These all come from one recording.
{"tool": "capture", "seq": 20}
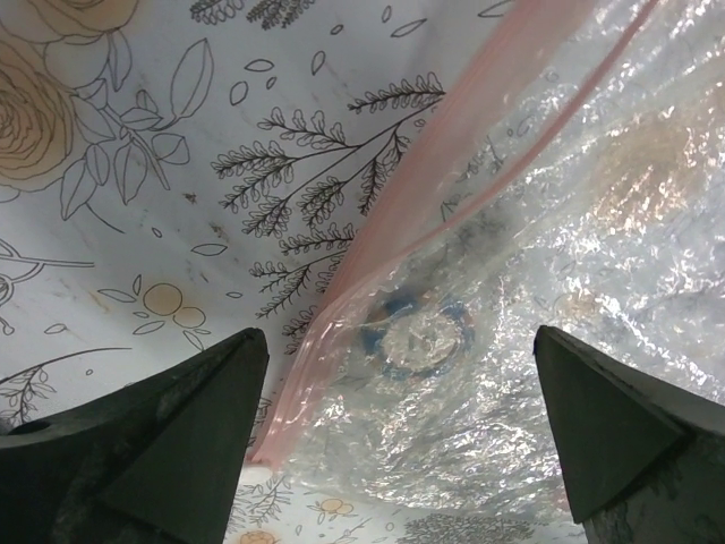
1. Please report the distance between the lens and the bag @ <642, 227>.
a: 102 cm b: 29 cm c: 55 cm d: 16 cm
d
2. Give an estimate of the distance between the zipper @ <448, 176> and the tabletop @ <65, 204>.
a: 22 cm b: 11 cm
b
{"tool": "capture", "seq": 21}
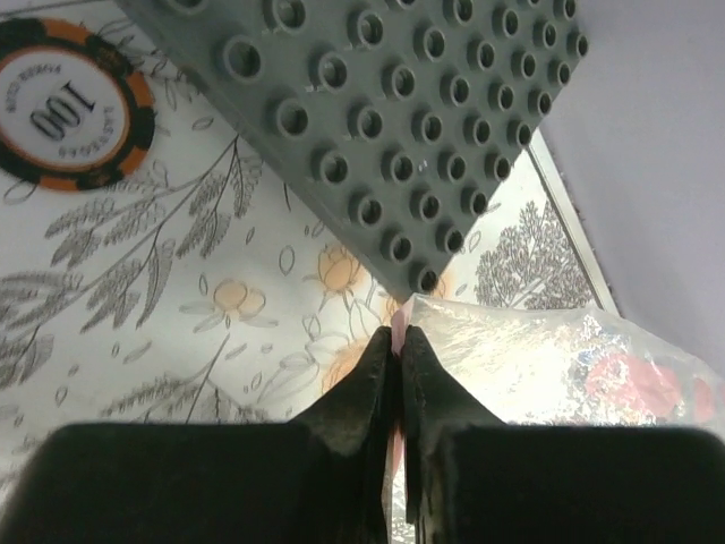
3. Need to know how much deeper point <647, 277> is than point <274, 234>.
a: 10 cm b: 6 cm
a
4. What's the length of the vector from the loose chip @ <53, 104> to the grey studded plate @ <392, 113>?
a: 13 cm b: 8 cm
b
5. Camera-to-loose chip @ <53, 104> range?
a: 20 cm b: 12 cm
b
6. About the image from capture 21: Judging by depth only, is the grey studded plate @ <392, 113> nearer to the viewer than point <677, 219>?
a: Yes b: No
a
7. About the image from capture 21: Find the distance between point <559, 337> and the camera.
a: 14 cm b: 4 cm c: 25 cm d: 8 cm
c
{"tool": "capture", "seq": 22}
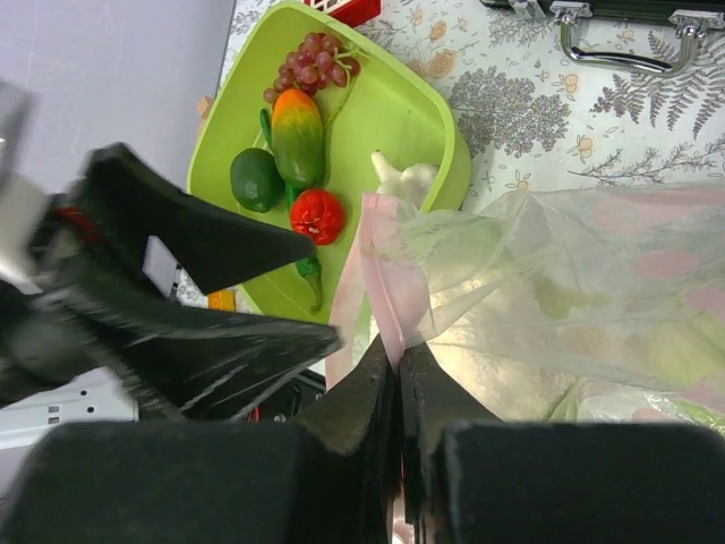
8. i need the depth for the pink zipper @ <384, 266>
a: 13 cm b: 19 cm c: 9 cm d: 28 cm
a
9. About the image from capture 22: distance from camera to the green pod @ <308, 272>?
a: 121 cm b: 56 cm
b
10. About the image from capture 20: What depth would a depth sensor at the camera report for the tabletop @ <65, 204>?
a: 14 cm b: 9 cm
a
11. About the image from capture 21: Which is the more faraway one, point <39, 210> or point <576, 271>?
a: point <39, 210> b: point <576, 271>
b
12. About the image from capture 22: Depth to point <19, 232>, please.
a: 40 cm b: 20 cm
b
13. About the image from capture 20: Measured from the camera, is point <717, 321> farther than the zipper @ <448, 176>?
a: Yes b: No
a
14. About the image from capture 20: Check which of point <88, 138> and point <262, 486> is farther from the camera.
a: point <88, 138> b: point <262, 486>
b
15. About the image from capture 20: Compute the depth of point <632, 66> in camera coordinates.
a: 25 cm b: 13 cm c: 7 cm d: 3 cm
b
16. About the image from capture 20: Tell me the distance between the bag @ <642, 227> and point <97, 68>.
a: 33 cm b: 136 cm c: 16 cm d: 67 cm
c
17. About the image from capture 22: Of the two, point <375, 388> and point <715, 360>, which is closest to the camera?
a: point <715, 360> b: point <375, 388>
b
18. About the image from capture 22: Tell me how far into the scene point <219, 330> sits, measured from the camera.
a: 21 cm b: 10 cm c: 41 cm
a
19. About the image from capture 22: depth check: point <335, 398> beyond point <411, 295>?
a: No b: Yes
a
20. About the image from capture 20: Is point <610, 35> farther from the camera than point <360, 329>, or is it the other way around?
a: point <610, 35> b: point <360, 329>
b
